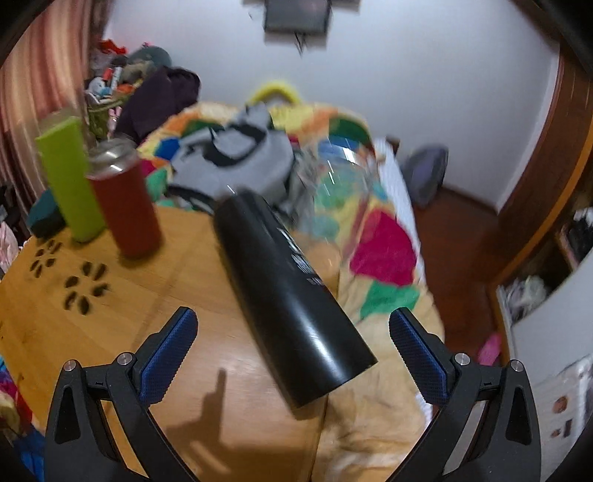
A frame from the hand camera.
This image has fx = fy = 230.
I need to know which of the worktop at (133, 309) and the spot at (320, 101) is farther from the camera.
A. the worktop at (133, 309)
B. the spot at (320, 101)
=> B
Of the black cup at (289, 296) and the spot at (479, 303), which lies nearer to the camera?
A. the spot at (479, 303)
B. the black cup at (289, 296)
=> B
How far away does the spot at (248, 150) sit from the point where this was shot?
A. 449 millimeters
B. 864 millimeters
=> A
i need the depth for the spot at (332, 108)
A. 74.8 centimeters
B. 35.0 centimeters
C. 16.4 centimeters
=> A
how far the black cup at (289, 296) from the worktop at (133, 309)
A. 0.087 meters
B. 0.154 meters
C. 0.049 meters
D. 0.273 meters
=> B
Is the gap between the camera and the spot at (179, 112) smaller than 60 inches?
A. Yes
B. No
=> A
